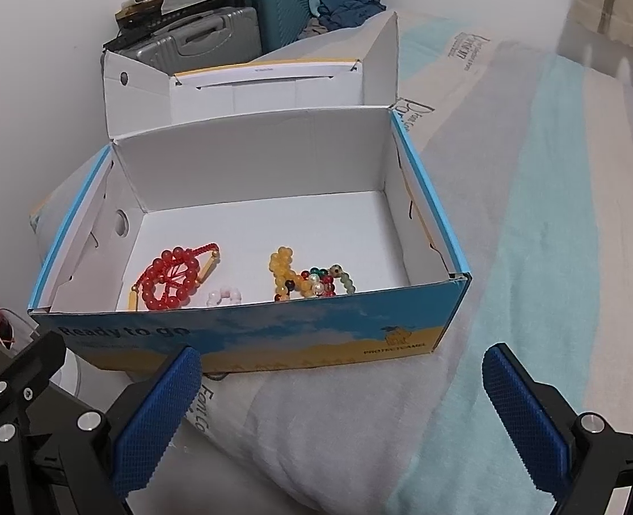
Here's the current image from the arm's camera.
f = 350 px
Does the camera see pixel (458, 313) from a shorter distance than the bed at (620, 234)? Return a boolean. True
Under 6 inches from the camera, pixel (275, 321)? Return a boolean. False
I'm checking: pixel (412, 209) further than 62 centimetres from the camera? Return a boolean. False
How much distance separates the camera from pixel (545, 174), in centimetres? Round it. 46 centimetres
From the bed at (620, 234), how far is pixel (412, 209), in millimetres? 359 millimetres
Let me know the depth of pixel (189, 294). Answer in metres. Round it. 0.35 metres
